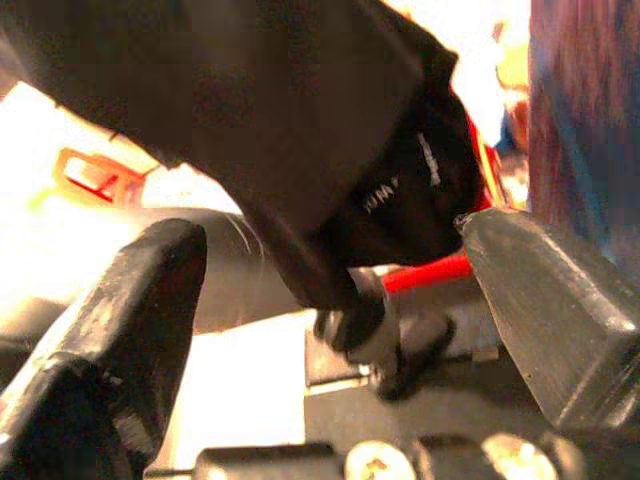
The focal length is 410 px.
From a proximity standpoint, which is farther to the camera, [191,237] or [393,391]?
[393,391]

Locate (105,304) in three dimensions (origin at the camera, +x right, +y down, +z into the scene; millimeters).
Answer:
(-33, 11, 62)

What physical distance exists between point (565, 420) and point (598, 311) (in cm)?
2.4

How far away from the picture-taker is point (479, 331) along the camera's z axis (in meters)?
0.752

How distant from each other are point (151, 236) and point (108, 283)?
0.057 ft

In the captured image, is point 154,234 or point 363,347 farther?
point 363,347

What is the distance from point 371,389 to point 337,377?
84 mm

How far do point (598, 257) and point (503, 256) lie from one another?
19mm

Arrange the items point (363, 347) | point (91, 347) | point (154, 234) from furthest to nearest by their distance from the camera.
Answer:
point (363, 347) → point (154, 234) → point (91, 347)

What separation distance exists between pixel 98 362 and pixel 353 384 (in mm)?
843

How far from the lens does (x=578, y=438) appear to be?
2.69 inches

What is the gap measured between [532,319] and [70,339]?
3.01 inches

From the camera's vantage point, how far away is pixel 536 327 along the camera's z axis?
73 mm

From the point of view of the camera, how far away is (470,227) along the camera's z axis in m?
0.101

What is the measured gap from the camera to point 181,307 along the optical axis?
0.079 meters

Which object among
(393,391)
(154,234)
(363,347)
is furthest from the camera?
(393,391)

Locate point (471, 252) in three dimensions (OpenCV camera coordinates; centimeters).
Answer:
(3.8, 0.4, 10.1)

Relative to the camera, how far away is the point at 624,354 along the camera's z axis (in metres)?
0.057

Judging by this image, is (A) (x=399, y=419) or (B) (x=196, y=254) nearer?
(B) (x=196, y=254)

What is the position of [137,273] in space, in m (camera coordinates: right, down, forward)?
(-0.030, 0.006, 0.067)

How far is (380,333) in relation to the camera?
1.423ft

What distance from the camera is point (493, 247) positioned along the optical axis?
87mm

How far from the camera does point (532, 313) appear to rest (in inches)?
2.90
